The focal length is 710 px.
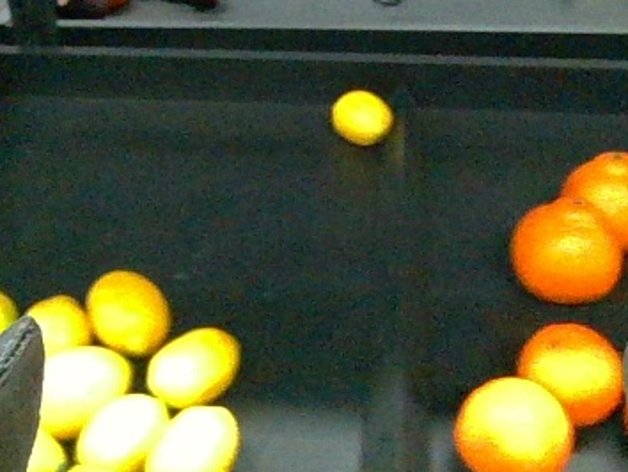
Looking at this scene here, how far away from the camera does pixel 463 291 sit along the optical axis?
69.3 cm

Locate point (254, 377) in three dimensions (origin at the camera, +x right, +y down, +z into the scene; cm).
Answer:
(-5.1, 12.0, 61.0)

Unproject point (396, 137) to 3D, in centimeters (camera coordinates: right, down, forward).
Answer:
(10.1, -12.2, 87.2)

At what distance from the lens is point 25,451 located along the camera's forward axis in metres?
0.09

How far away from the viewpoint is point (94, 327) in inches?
24.15

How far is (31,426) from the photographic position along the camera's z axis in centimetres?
9.4

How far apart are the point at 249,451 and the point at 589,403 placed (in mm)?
256

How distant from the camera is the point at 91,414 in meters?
0.54

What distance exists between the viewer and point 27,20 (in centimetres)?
101.6

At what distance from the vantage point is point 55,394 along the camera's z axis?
1.737 feet

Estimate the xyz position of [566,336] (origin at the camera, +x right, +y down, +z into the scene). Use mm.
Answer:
(196, 77, 565)

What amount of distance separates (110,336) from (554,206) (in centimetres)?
42.6

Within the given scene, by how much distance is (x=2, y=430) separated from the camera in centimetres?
8.5

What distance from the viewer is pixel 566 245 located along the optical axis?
0.65 metres
